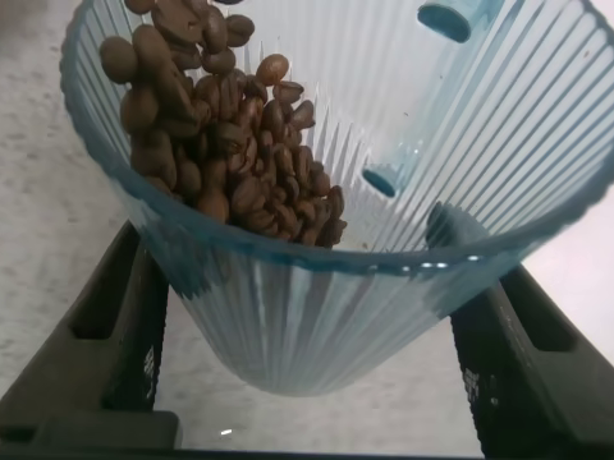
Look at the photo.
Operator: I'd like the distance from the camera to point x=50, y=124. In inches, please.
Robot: 8.1in
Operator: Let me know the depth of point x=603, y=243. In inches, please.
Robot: 15.7in
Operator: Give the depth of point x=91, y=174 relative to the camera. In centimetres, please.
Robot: 21.3cm
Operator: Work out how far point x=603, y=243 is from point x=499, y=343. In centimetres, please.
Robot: 38.7cm
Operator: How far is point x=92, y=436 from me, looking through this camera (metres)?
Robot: 0.058m
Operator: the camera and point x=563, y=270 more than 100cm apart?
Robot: no
